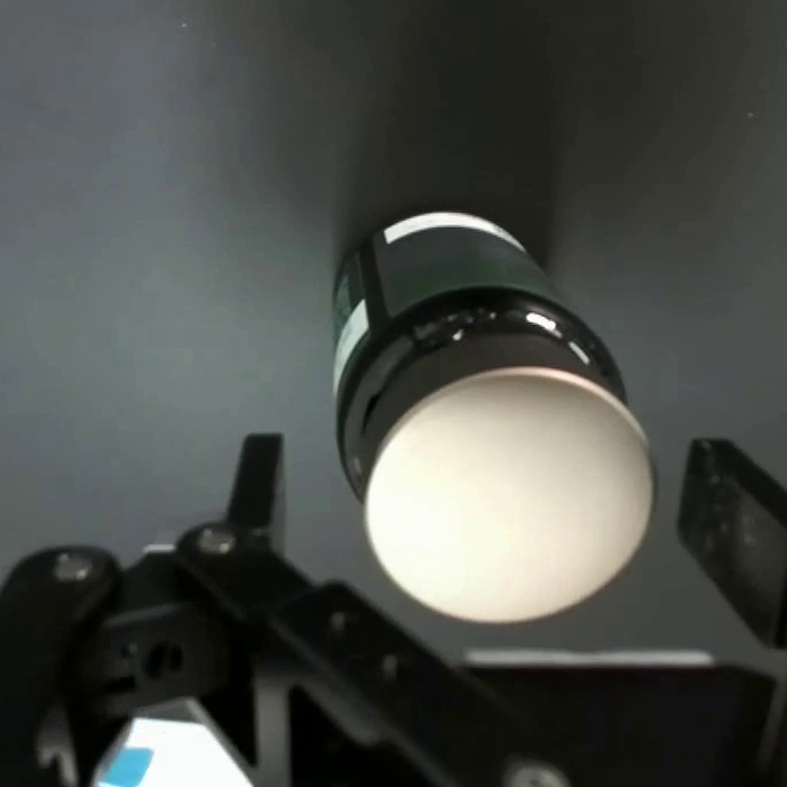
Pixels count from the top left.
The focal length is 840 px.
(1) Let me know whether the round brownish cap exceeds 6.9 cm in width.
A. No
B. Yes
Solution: A.
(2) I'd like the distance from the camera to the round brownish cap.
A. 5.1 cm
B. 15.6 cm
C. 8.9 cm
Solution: B.
